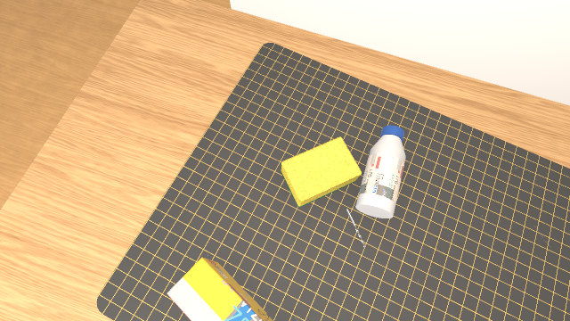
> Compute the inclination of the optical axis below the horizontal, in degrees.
69
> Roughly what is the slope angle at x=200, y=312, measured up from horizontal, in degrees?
0
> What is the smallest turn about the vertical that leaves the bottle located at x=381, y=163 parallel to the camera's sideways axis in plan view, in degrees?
71
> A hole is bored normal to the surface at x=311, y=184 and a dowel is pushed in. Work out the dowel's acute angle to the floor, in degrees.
90
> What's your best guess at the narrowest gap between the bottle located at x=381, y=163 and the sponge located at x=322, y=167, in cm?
0.6
